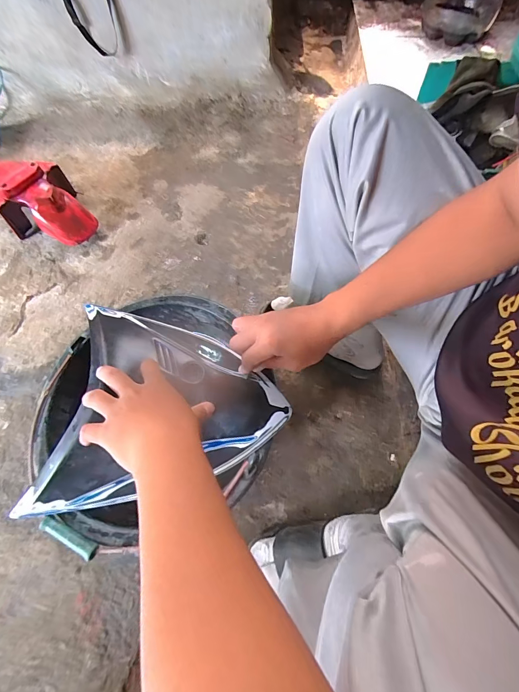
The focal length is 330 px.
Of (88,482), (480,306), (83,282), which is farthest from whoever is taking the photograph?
(83,282)

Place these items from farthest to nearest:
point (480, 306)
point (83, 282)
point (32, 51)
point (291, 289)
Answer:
point (32, 51)
point (83, 282)
point (291, 289)
point (480, 306)

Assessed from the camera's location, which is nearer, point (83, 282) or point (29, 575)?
point (29, 575)

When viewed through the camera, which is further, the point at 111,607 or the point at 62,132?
the point at 62,132

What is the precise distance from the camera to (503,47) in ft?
3.380

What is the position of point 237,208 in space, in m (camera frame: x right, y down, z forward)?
(-0.066, -0.422, 0.936)

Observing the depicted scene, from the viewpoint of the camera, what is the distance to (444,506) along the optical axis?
0.996 ft

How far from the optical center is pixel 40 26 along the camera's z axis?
3.104ft

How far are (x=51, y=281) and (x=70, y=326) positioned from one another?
6.36 inches

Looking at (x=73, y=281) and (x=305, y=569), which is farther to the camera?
(x=73, y=281)

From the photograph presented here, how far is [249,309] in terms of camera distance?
0.821 m

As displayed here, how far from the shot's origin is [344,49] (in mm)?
1237

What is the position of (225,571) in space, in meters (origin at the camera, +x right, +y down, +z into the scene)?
(-0.019, 0.119, 0.207)

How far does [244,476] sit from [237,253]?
59.6cm

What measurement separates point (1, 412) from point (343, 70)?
1.603 meters

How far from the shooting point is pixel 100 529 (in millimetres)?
433

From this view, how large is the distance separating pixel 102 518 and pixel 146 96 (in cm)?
137.7

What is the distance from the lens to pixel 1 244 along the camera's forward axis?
95.8cm

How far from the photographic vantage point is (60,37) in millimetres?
976

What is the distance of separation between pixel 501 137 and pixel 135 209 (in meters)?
0.949

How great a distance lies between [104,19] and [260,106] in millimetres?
563

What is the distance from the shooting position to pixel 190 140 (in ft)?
3.435

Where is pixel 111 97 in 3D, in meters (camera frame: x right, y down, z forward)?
(-0.571, -0.961, 1.131)
